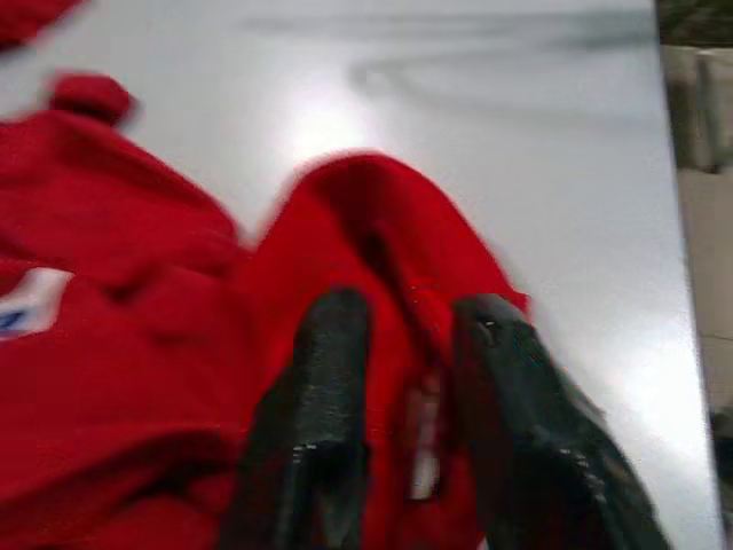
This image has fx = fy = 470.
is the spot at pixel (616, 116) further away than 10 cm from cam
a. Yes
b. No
a
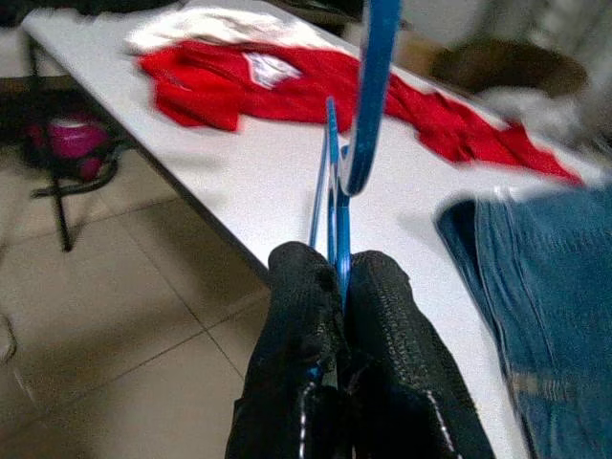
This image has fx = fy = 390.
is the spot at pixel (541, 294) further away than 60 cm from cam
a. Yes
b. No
b
